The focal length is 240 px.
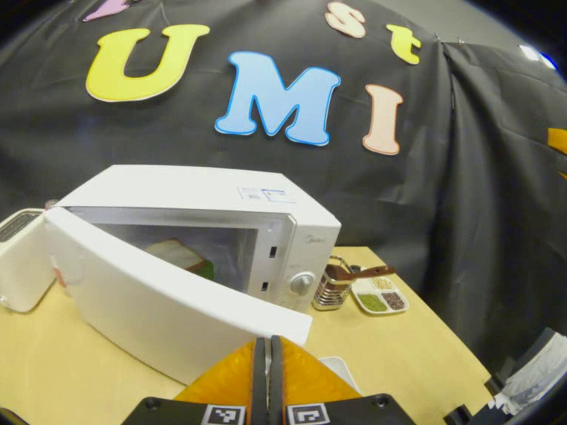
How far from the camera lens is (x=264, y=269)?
38.9 centimetres

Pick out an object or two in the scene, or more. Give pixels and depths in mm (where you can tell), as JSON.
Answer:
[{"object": "white toaster", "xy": [14, 258]}, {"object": "white microwave", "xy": [207, 193], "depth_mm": 359}, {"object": "metal basket", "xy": [331, 286], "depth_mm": 484}]

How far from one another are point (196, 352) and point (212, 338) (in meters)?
0.047

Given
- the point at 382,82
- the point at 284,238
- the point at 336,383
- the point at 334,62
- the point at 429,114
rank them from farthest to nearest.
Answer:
the point at 429,114 > the point at 382,82 > the point at 334,62 > the point at 284,238 > the point at 336,383

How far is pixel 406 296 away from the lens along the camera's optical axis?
60.4cm

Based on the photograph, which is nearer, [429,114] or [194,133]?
[194,133]

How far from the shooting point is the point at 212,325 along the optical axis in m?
0.140

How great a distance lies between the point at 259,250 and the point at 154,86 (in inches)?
21.40

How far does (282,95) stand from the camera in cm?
62.3

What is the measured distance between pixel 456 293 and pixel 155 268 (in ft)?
3.435

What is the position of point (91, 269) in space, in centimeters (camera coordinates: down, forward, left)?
(5.8, 16.7, 18.5)

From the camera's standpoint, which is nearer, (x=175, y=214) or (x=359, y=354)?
(x=175, y=214)

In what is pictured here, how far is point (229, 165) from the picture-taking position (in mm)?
653

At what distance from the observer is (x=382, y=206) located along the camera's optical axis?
84.9 cm

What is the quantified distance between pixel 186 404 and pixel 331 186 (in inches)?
30.39

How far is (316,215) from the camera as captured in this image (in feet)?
1.164

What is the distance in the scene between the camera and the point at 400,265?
35.81 inches

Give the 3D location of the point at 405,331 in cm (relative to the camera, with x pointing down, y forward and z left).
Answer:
(32.3, 46.5, -31.3)
